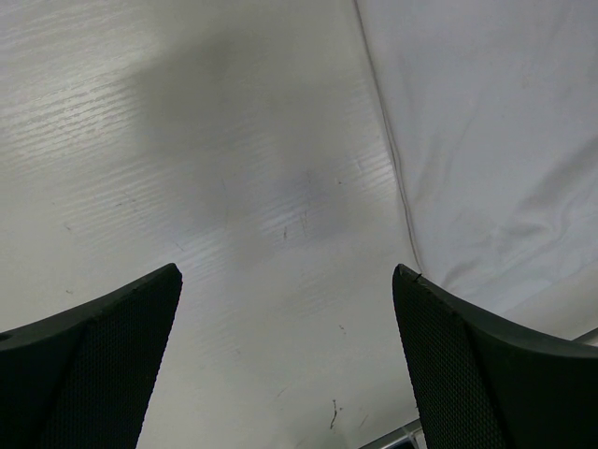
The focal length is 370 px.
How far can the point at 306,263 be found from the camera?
26.2 centimetres

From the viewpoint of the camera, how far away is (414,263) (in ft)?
0.948

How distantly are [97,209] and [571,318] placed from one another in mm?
448

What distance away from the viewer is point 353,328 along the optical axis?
11.90 inches

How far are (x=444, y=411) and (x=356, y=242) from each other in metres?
0.176

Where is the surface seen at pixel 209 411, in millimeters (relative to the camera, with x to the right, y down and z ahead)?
(-73, 150, 299)

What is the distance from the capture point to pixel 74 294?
0.226 meters

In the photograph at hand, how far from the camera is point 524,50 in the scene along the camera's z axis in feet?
0.770

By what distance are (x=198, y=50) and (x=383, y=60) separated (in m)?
0.105

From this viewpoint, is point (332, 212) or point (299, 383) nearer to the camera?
point (332, 212)

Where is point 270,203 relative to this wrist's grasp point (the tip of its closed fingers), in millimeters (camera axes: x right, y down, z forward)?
(-12, -32, 86)

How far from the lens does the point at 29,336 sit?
7.7 cm

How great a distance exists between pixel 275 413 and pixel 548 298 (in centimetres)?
28.4

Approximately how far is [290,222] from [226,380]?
0.466 feet

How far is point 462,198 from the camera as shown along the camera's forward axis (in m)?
0.273

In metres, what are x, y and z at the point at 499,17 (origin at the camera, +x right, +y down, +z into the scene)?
(0.122, -0.128, 0.221)

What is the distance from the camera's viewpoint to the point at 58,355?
7.4 centimetres

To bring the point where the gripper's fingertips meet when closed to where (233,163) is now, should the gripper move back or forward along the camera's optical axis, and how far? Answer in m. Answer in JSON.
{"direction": "forward", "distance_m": 0.069}

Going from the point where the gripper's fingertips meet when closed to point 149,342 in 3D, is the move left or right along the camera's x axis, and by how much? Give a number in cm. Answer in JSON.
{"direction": "left", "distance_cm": 4.2}

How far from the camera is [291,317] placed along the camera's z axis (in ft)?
0.917

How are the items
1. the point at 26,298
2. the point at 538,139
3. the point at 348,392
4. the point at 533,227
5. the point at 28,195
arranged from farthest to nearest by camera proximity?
1. the point at 348,392
2. the point at 533,227
3. the point at 538,139
4. the point at 26,298
5. the point at 28,195

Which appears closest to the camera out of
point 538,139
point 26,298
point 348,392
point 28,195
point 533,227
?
point 28,195

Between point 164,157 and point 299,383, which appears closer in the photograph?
point 164,157

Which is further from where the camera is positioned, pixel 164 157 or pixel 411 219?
pixel 411 219

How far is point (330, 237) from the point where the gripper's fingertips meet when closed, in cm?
11.3

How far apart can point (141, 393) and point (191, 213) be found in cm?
12.8

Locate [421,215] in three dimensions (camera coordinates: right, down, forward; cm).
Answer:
(9.1, -0.9, 27.1)
